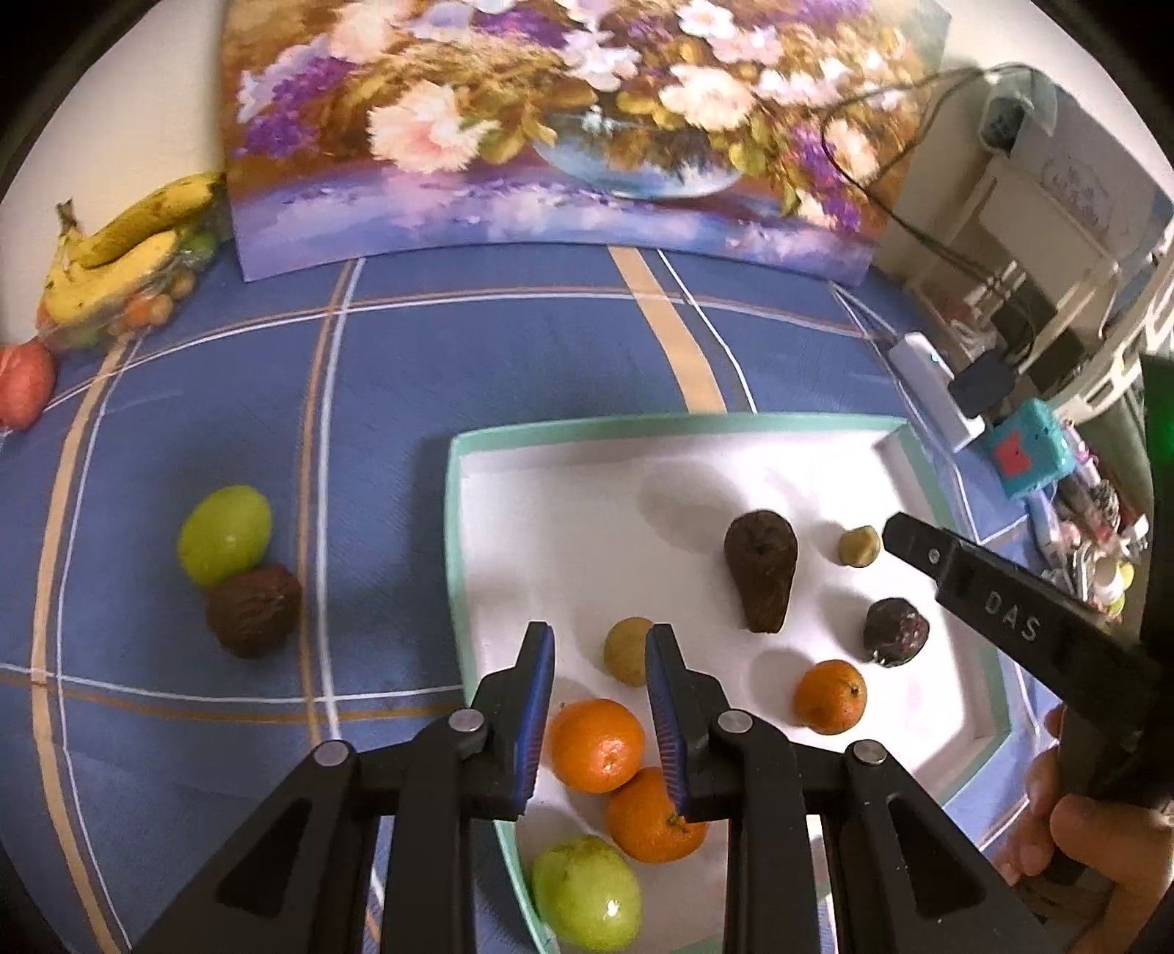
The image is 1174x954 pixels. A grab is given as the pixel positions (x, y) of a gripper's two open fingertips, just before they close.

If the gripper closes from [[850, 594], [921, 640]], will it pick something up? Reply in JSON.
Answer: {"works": true}

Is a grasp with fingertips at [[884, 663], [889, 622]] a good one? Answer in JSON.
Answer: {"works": false, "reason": "too_narrow"}

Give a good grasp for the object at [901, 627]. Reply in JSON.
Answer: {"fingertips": [[880, 699], [890, 589]]}

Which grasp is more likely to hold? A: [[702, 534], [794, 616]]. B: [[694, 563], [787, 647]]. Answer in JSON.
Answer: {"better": "A", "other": "slips"}

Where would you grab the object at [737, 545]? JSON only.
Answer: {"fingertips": [[688, 587], [808, 554]]}

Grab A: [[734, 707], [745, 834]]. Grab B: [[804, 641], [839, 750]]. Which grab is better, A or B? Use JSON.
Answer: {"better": "B", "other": "misses"}

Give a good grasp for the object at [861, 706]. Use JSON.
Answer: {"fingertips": [[812, 642], [820, 757]]}

